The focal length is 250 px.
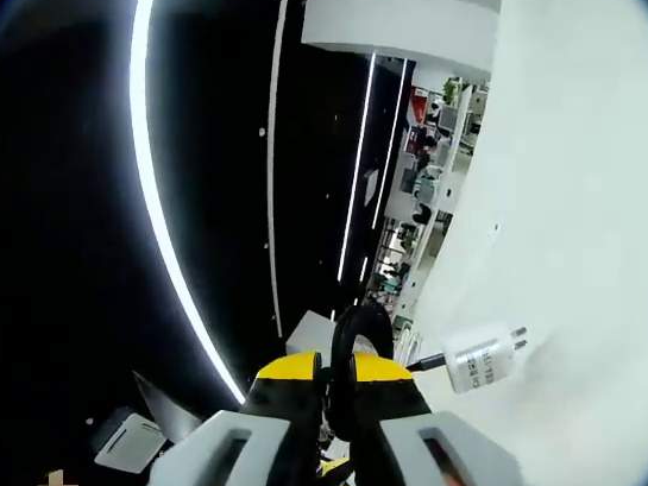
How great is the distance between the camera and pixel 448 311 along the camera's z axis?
0.539 metres

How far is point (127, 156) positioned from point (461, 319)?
2443mm

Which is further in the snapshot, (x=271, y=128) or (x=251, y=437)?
(x=271, y=128)

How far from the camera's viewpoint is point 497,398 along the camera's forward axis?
169mm

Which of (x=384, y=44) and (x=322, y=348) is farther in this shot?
(x=322, y=348)

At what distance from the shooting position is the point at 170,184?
6.765ft

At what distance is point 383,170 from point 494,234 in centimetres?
579.3

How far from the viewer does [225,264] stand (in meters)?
3.151

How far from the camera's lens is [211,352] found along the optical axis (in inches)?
116.46

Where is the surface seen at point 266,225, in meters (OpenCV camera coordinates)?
(-0.824, -0.259, 3.561)

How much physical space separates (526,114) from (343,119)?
4188mm

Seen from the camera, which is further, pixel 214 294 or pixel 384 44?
pixel 214 294

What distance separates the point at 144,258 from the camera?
6.727 ft

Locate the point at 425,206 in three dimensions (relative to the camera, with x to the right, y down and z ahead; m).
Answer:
(1.367, -0.507, 3.196)

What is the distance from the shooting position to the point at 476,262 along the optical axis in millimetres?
455

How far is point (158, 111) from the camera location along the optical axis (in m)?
1.614

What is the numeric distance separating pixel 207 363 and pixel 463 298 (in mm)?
3882

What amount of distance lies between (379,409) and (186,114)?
100.31 inches

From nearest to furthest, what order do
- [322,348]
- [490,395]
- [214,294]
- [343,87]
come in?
[490,395] < [214,294] < [343,87] < [322,348]

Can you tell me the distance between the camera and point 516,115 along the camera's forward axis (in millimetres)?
354

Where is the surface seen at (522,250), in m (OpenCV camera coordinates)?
(0.252, 0.008, 0.247)

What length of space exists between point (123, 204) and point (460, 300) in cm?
246.8

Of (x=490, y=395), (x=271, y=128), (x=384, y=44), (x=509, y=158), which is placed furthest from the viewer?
(x=271, y=128)
